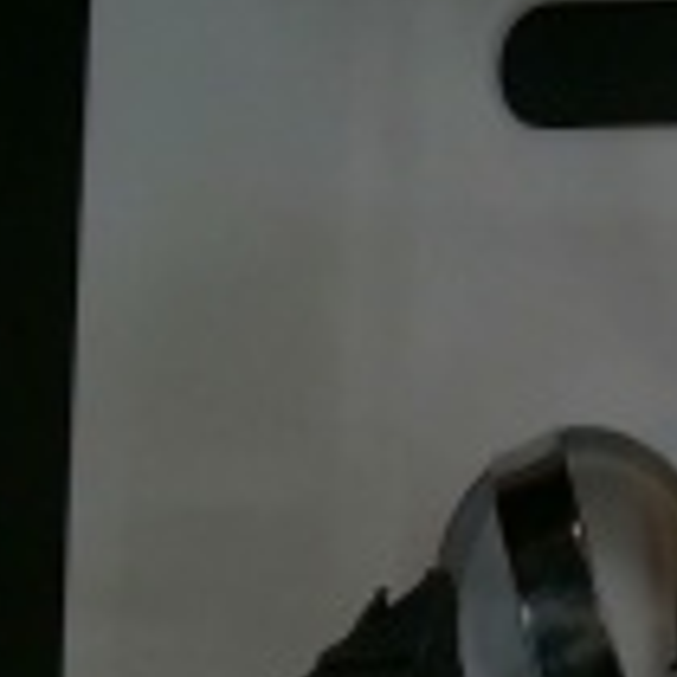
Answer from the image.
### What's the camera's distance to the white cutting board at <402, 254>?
approximately 24.4 centimetres

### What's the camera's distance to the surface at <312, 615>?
approximately 23.5 centimetres

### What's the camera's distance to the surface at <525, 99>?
approximately 24.4 centimetres

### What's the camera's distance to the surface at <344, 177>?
approximately 25.2 centimetres

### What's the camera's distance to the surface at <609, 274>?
approximately 23.0 centimetres

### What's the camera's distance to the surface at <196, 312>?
approximately 25.6 centimetres

